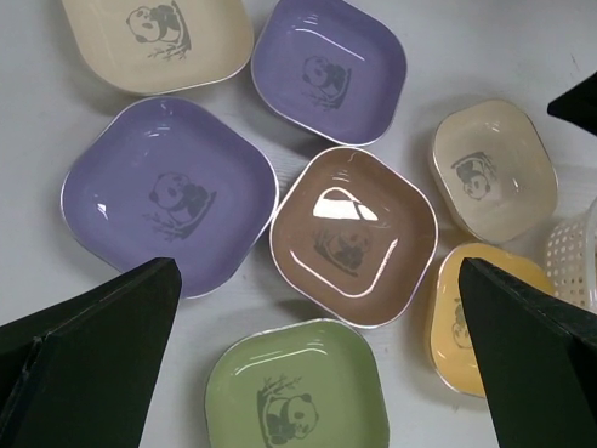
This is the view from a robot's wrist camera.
(1) Name the horizontal side of the gripper, as seen in the picture, where the green plate @ [296, 412] is.
Solution: left
(2) As seen in the frame, on which horizontal side of the purple plate @ [169, 185] are the fingertips?
Solution: right
(3) Relative to the purple plate @ [169, 185], is the yellow plate @ [451, 355] on the left or the right in the image?
Solution: right
(4) Is a rightward move of the cream plate @ [153, 5] required to bring it in line with the stationary gripper? Write 1 for yes and 0 for no.
Solution: 1
